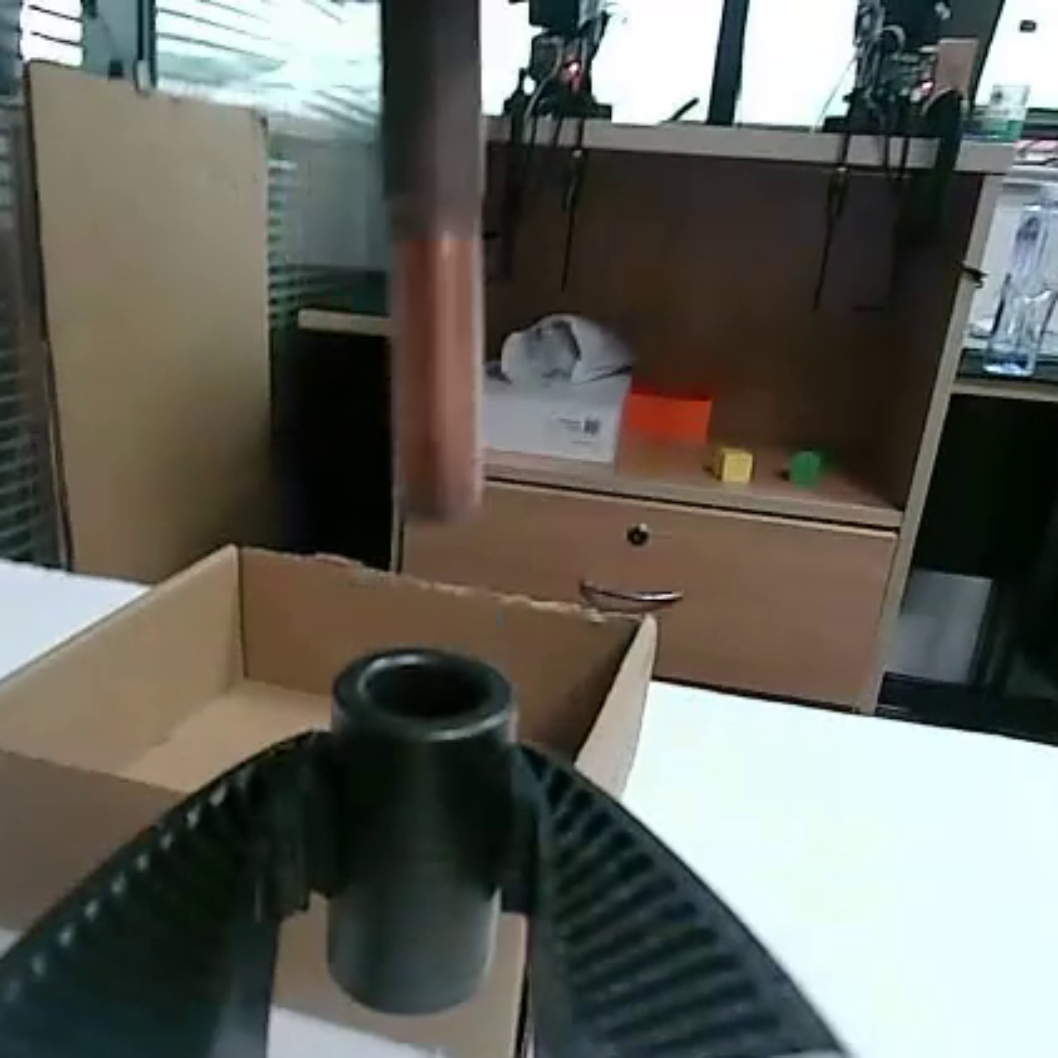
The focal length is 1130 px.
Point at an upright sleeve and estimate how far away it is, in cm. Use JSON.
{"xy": [419, 866], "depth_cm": 12.2}
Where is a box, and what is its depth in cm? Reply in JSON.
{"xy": [58, 785], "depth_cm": 26.0}
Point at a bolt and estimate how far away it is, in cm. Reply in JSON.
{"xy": [437, 251], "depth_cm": 11.1}
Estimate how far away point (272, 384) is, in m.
1.734
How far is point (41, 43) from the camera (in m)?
1.209
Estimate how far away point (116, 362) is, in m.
1.297
